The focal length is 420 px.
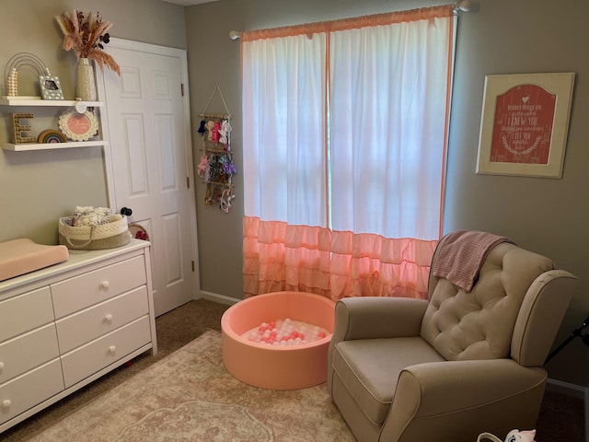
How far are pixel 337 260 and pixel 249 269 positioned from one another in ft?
2.51

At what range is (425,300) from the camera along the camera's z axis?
7.95ft

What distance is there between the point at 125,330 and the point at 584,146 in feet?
9.36

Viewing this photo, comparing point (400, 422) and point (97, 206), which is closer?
point (400, 422)

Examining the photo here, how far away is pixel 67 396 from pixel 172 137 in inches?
77.9

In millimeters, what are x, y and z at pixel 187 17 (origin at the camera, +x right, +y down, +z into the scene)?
(-859, -1625, 3400)

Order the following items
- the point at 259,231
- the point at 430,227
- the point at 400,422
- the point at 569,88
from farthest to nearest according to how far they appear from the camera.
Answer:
1. the point at 259,231
2. the point at 430,227
3. the point at 569,88
4. the point at 400,422

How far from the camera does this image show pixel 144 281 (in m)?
2.80

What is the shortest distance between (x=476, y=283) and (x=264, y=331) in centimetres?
147

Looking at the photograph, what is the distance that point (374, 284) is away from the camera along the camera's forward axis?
9.45 feet

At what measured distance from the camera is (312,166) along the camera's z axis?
9.63 ft

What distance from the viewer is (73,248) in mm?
2578

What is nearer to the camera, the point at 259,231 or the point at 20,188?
the point at 20,188

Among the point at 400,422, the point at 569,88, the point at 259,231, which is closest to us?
the point at 400,422

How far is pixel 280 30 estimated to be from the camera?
9.38 feet

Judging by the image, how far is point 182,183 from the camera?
358 cm

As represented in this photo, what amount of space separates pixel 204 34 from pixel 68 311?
2.26 meters

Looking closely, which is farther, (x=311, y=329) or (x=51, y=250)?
(x=311, y=329)

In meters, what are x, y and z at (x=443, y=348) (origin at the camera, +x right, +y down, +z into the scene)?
(0.76, 0.65, 2.17)

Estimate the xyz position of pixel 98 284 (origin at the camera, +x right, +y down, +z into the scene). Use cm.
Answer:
(-116, 38, 250)

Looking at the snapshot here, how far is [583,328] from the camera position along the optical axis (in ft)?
7.30

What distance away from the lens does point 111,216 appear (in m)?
2.77

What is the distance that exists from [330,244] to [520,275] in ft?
4.29
